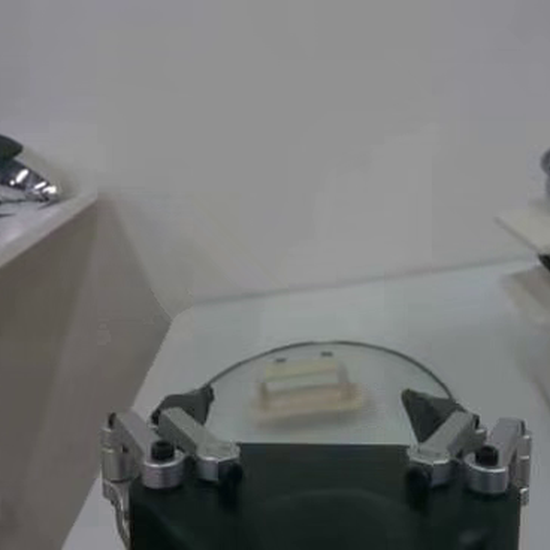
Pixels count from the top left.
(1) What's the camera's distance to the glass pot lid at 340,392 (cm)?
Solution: about 46.0 centimeters
